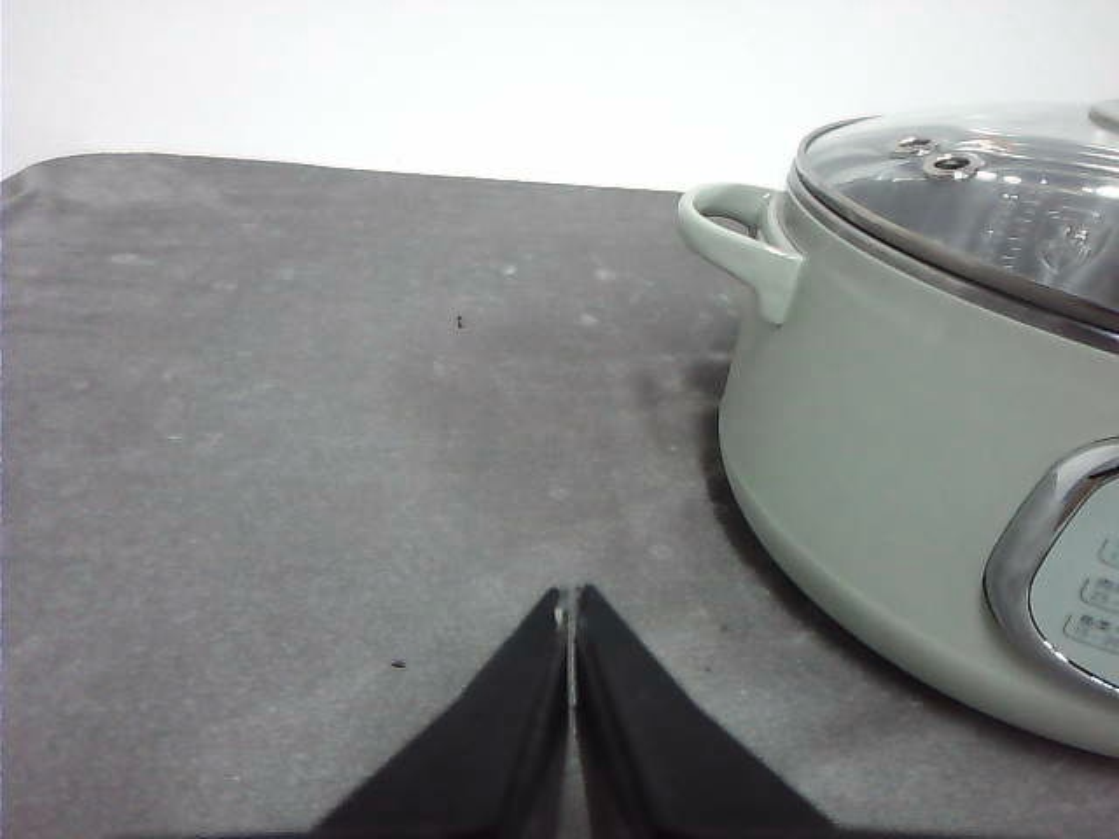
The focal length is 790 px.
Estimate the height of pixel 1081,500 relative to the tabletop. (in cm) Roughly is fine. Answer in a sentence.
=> Its height is 10 cm.
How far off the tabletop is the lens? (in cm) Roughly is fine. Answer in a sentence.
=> It's 21 cm up.
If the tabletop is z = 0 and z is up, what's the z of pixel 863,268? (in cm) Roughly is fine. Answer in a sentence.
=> Its height is 13 cm.
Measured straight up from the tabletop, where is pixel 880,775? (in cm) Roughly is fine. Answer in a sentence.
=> It's 0 cm up.
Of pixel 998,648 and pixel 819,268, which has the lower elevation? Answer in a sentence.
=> It's pixel 998,648.
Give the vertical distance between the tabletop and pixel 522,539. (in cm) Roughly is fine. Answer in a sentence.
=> It's 0 cm up.
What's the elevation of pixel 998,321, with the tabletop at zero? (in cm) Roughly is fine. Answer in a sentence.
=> It's 13 cm up.
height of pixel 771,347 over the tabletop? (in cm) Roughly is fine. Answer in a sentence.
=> It's 9 cm up.
